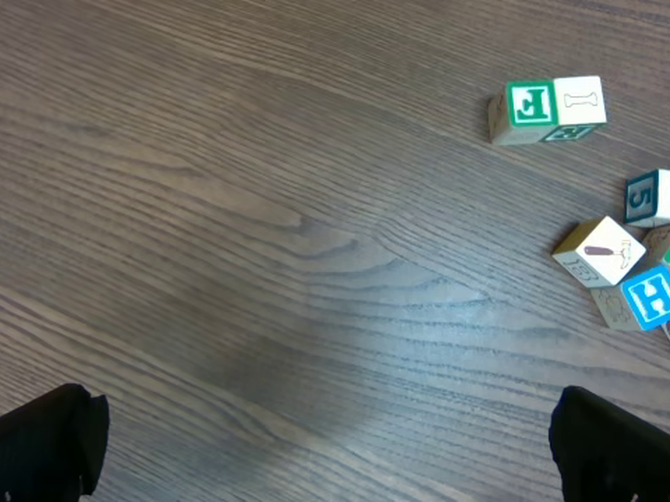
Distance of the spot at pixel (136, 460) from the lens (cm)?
Somewhere near 27.4cm.

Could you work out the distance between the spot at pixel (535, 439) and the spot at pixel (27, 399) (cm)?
Around 32.2cm.

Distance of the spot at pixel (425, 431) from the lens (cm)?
Approximately 28.4cm.

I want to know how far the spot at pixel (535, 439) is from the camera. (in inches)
Its depth is about 11.3in.

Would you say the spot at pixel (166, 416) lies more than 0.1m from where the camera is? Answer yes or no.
Yes

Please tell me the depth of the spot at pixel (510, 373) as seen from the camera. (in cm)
That's 29.1cm.

